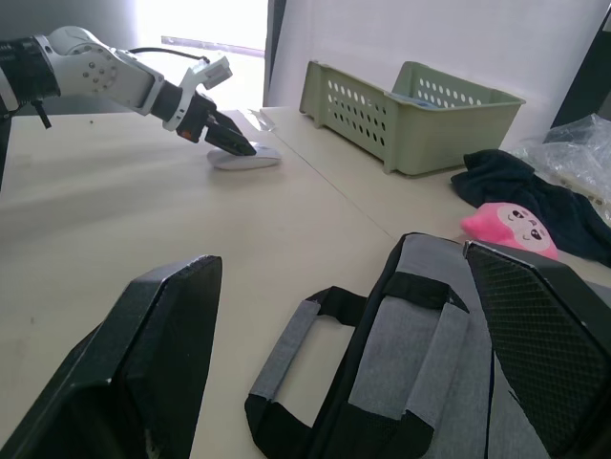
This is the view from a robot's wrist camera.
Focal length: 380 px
What depth does the camera see the handles seen at (381, 315) at in inches? Format: JSON
Answer:
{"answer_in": 10.9}
The spot at (301, 163) farther than the spot at (380, 208) by in inches? Format: JSON
Answer:
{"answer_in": 3.3}
What's the range from the camera to the spot at (339, 446) in inches? Format: JSON
Answer:
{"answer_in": 7.8}
